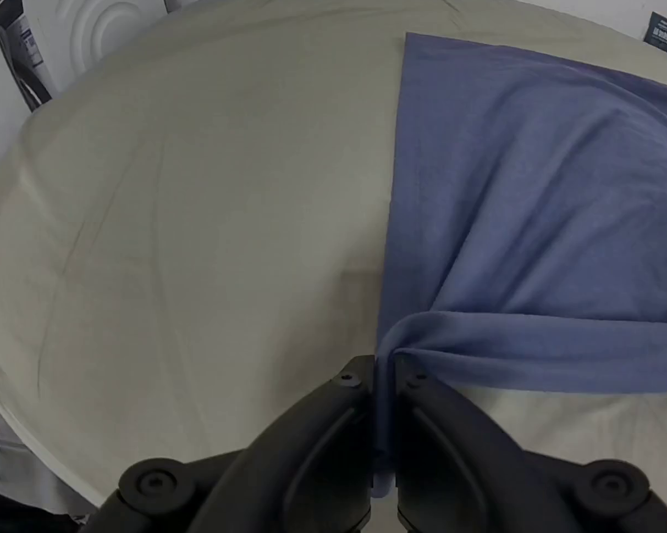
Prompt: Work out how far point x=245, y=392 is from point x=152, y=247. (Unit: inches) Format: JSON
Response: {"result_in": 5.2}

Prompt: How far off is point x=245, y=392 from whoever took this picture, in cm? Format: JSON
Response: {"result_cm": 16.1}

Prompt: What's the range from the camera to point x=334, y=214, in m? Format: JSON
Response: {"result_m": 0.210}

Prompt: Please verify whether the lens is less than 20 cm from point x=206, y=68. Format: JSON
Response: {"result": false}

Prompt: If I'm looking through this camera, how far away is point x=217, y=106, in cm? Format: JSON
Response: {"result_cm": 30.2}

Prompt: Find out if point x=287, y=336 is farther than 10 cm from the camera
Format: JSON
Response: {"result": true}

